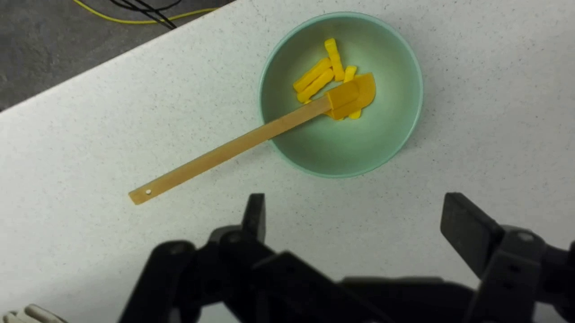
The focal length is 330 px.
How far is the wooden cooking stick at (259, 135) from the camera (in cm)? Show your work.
Real size ≈ 22.5 cm
Edge pixels: (131, 199), (329, 101)
Apparent size = √((329 - 131)² + (199 - 101)²) = 221 px
Distance = focal length · real size / apparent size = 330 · 22.5 / 221 = 33.6 cm
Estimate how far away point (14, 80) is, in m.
1.298
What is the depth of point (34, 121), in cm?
42.5
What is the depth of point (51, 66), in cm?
128.1
